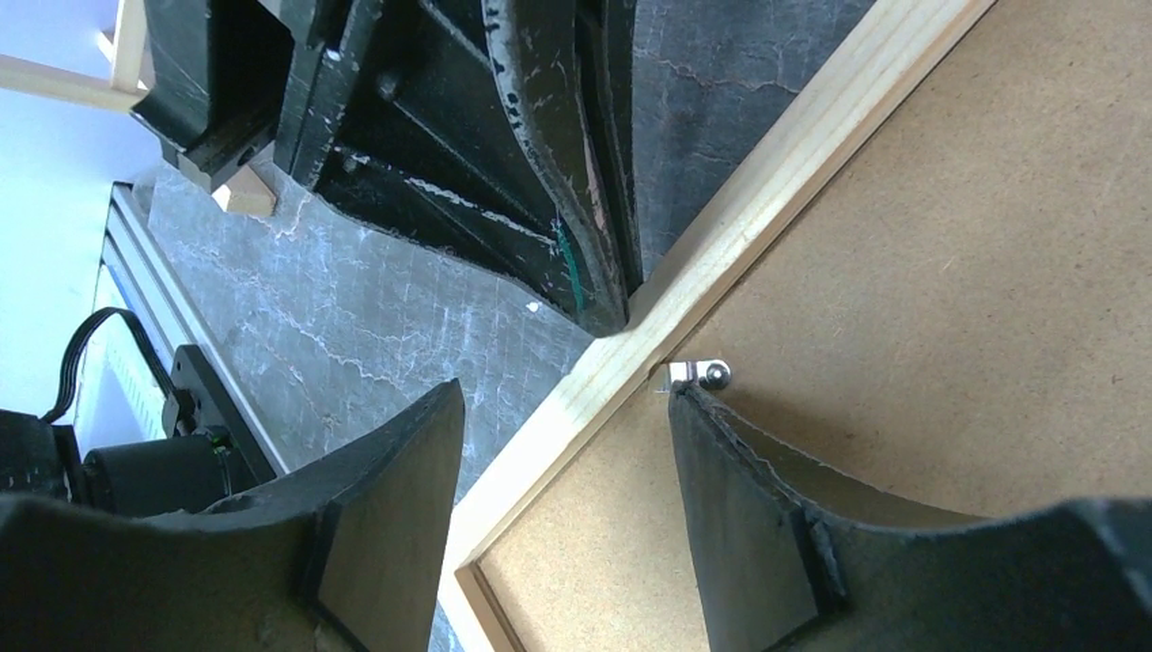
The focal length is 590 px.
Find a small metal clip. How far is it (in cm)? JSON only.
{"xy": [709, 372], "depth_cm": 14.9}
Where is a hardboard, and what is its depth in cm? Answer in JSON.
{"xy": [929, 333], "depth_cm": 11.9}
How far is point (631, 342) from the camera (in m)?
0.153
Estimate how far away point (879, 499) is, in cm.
7.6
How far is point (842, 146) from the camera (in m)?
0.121
